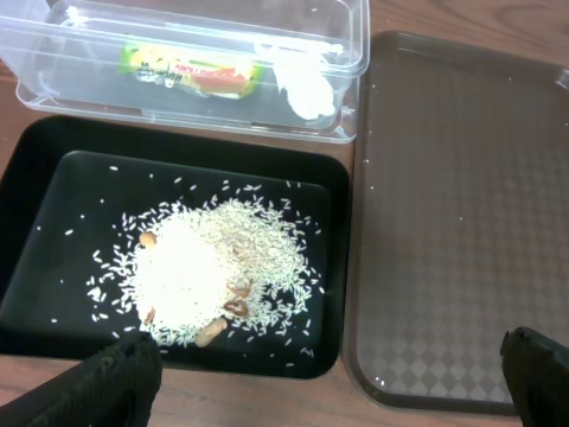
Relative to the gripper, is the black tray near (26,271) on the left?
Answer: yes
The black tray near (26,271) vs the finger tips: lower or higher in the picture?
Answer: higher
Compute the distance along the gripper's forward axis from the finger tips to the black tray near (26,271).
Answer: 18 centimeters
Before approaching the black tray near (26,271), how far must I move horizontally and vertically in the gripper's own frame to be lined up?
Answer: left: 24 centimeters, down: 10 centimeters
